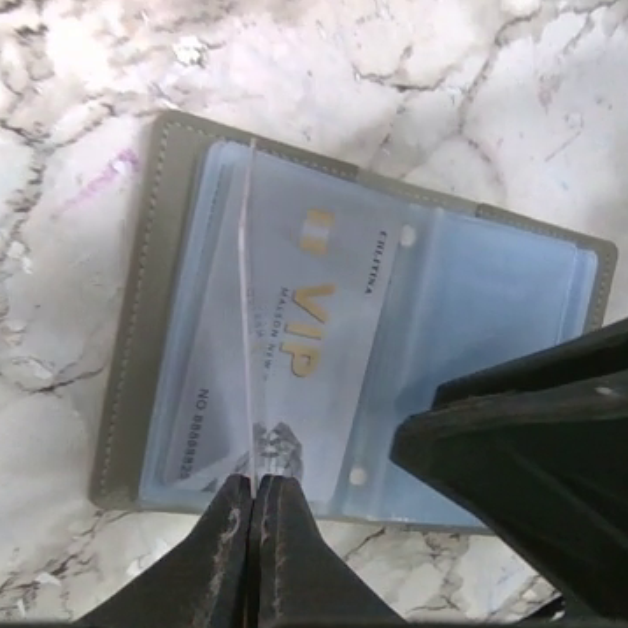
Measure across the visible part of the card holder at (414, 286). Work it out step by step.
Actual span ~ 10.1 cm
Opposite edges: (326, 516), (387, 179)
Apparent span = sqrt((387 - 326)**2 + (516 - 179)**2) = 342 px
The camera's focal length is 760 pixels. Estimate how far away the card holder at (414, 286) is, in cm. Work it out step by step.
Distance from the camera = focal length * actual span / apparent span = 760 * 10.1 / 342 = 22.4 cm
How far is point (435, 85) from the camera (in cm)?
22.4
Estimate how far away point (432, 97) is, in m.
0.225
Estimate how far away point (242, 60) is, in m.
0.199
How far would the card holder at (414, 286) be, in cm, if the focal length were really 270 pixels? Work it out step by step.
Distance from the camera = focal length * actual span / apparent span = 270 * 10.1 / 342 = 8.0 cm
